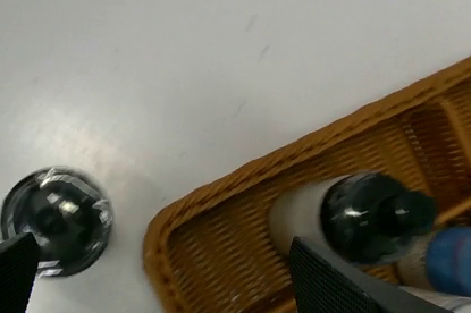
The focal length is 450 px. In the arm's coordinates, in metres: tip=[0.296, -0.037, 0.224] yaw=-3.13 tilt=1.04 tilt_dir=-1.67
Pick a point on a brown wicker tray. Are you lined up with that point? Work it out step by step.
Brown wicker tray: at (219, 277)
Going straight down, the gripper lands at: (122, 251)
Offset right in the image: about 0.078 m
Offset up in the image: about -0.019 m
Image right, in the arm's axes = (cos(yaw), sin(yaw)) = (cos(-3.13), sin(-3.13)) = (-1.000, -0.012)
Image up, in the arm's axes = (-sin(yaw), cos(yaw)) = (0.012, -1.000)
Move = offset right * image right + offset up * image up = 0.078 * (-1.000, -0.012) + (-0.019) * (0.012, -1.000) = (-0.078, 0.018) m
Target = tip + move = (0.296, -0.037) + (-0.078, 0.018) = (0.218, -0.019) m
Distance to move = sqrt((-0.078)^2 + 0.018^2) = 0.080 m
Lined up (within 0.02 m)? 0.080 >= 0.02, so no
